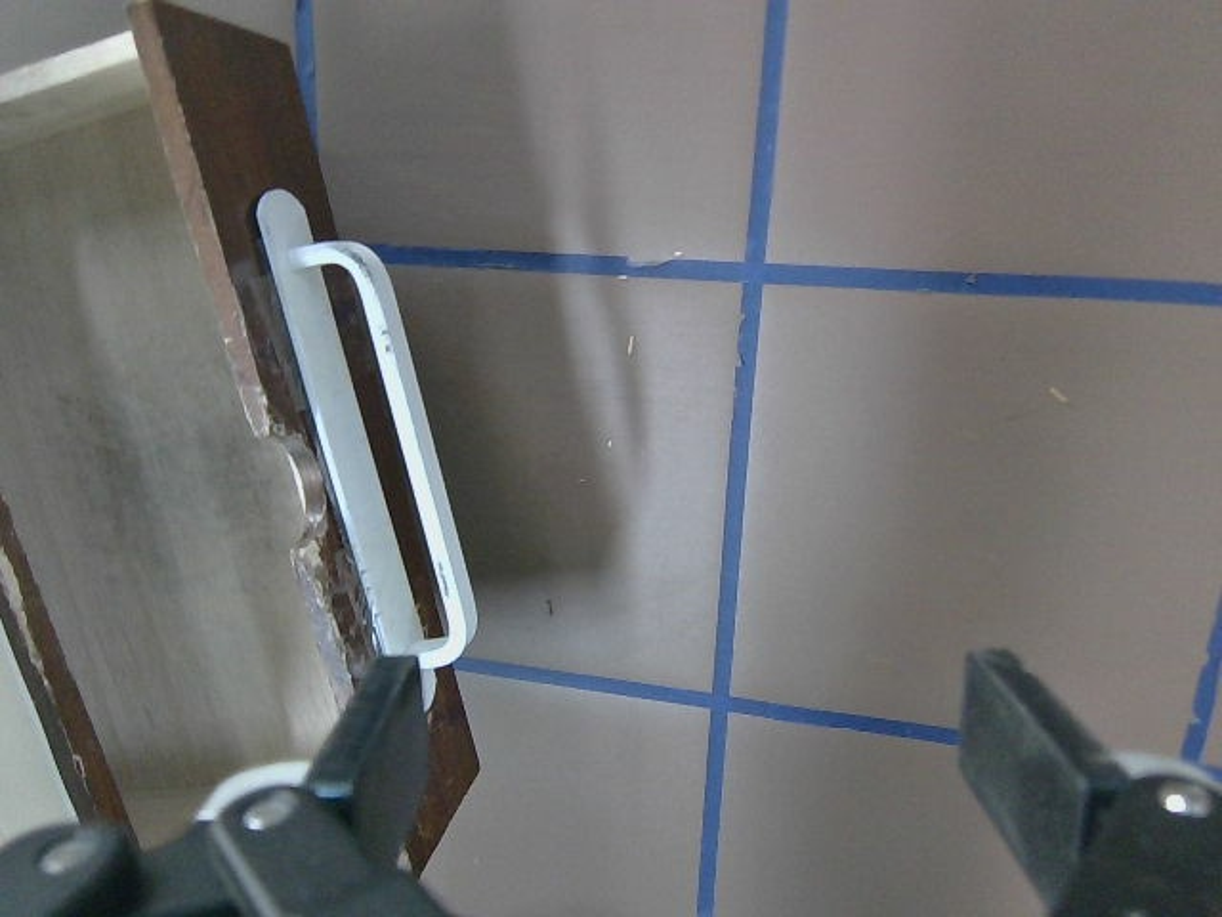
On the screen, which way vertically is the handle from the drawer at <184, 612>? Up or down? Up.
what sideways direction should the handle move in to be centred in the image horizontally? Right.
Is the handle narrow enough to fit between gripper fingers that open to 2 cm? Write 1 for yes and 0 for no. 0
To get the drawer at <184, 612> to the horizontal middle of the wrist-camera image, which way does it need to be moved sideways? Right.
